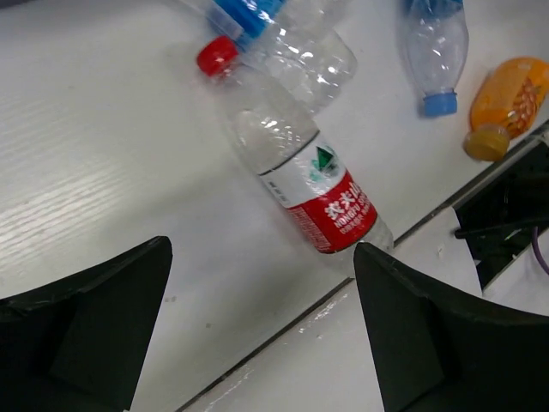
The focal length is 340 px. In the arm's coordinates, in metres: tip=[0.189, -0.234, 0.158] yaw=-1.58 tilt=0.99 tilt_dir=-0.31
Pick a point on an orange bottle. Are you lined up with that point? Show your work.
Orange bottle: at (509, 99)
Going straight down, the gripper lands at: (197, 235)
Gap right in the picture ≈ 0.332 m
Gap up in the picture ≈ 0.152 m
Picture right, in the arm's axes = (cos(yaw), sin(yaw)) = (cos(-1.58), sin(-1.58)) = (-0.009, -1.000)
Picture up, in the arm's axes = (-sin(yaw), cos(yaw)) = (1.000, -0.009)
Move = gap right · picture right + gap up · picture up = 0.332 · (-0.009, -1.000) + 0.152 · (1.000, -0.009) = (0.149, -0.333) m
New position = tip + move = (0.189, -0.234) + (0.149, -0.333) = (0.338, -0.567) m
Distance to move = √(0.149² + (-0.333)²) = 0.365 m
Lined up (within 0.02 m)? 0.365 ≥ 0.02, so no
